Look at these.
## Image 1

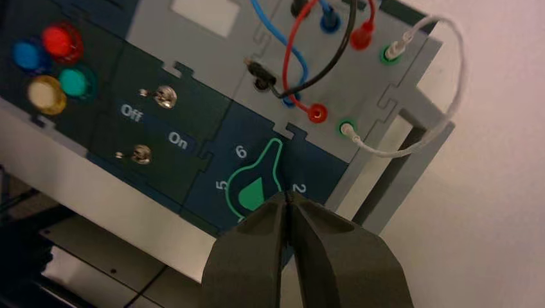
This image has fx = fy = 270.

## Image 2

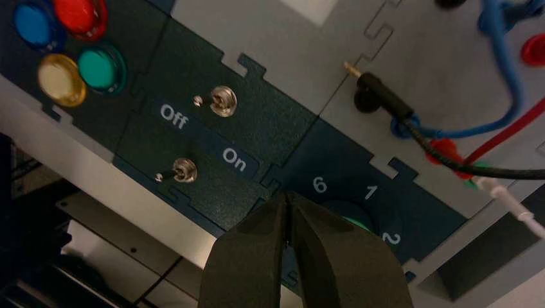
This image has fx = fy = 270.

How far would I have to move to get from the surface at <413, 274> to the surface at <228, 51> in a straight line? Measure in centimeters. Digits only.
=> 16.9
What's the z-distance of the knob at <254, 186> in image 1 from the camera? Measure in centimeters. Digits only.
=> 19.3
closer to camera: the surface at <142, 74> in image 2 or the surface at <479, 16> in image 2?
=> surface at <479, 16> in image 2
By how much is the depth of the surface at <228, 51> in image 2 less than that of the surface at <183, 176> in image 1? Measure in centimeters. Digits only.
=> 7.7
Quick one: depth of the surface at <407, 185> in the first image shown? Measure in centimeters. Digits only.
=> 19.5
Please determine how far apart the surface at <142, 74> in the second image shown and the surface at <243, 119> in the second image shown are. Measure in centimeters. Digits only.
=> 6.8
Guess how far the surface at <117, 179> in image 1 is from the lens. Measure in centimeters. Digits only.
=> 33.3
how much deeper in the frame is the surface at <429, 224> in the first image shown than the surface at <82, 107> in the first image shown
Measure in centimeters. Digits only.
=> 3.7
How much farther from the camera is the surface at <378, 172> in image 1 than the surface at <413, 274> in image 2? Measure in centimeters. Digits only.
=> 6.5
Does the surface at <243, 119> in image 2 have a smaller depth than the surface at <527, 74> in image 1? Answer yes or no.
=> Yes.
